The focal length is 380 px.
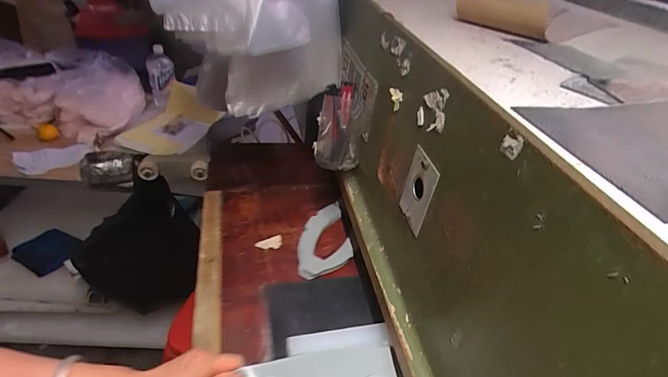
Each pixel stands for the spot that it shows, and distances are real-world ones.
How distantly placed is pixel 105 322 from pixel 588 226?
136.5cm

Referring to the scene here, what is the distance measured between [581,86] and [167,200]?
2.881 ft

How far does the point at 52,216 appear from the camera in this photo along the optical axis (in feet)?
3.94

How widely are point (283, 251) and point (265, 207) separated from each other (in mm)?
122

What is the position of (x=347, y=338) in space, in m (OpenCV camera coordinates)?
(0.018, 0.197, 0.499)

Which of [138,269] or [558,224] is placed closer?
[558,224]

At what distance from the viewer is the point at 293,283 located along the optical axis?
591mm

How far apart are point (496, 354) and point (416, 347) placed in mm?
131

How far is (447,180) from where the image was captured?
38.0 cm

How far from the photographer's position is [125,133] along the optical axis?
1.12 meters

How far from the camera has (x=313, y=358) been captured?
1.462ft

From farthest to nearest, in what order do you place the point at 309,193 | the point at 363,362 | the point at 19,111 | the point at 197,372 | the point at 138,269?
the point at 19,111 → the point at 138,269 → the point at 309,193 → the point at 363,362 → the point at 197,372

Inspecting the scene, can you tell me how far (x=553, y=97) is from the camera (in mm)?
359

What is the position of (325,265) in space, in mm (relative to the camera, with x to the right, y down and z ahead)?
(-14, 126, 623)

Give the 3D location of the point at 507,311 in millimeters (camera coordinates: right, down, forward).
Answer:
(139, 99, 305)

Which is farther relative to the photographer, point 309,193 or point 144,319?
point 144,319

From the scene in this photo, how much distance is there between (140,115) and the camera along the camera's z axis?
1218 millimetres

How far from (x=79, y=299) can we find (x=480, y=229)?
1.30 metres

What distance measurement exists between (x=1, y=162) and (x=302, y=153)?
792mm

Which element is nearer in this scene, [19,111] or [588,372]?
[588,372]

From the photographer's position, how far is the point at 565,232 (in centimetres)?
24.2

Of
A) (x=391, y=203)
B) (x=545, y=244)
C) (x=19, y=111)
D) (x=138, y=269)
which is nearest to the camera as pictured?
(x=545, y=244)

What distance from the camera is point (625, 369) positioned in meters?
0.20
